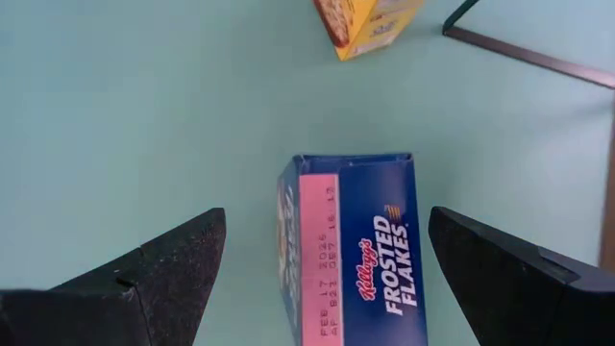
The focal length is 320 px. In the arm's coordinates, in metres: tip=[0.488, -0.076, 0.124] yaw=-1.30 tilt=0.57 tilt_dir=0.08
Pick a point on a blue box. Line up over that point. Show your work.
Blue box: at (356, 251)
Going straight down, the gripper lands at: (345, 223)
Offset right in the picture ≈ 0.001 m
Offset up in the picture ≈ -0.009 m
Picture right, in the arm's axes = (cos(yaw), sin(yaw)) = (cos(-1.30), sin(-1.30)) = (0.267, -0.964)
Picture up, in the arm's axes = (-sin(yaw), cos(yaw)) = (0.964, 0.267)
Move = offset right · picture right + offset up · picture up = 0.001 · (0.267, -0.964) + (-0.009) · (0.964, 0.267) = (-0.008, -0.003) m
Goal = tip + move = (0.488, -0.076) + (-0.008, -0.003) = (0.480, -0.079) m
Distance to move = √((-0.008)² + (-0.003)²) = 0.009 m
Lined up before the move (within 0.02 m)? 0.009 < 0.02, so yes
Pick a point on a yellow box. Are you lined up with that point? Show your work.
Yellow box: at (368, 23)
Going straight down, the gripper lands at: (345, 223)
Offset right in the picture ≈ 0.029 m
Offset up in the picture ≈ 0.122 m
Picture right, in the arm's axes = (cos(yaw), sin(yaw)) = (cos(-1.30), sin(-1.30)) = (0.267, -0.964)
Picture up, in the arm's axes = (-sin(yaw), cos(yaw)) = (0.964, 0.267)
Move = offset right · picture right + offset up · picture up = 0.029 · (0.267, -0.964) + 0.122 · (0.964, 0.267) = (0.125, 0.005) m
Goal = tip + move = (0.488, -0.076) + (0.125, 0.005) = (0.613, -0.071) m
Distance to move = √(0.125² + 0.005²) = 0.125 m
Lined up (within 0.02 m)? 0.125 ≥ 0.02, so no
